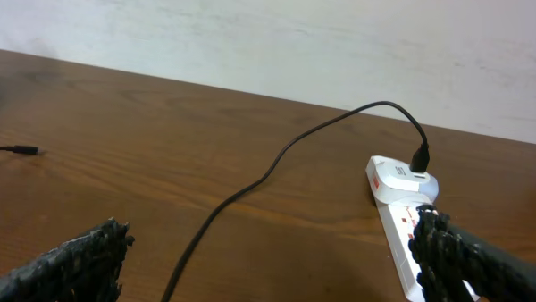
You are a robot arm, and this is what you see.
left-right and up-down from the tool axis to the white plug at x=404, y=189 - right: 6.1 in, down: 4.3 in
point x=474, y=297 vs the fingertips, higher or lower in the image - lower
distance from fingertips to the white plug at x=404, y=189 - 10.7 in
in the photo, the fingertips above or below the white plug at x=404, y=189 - below
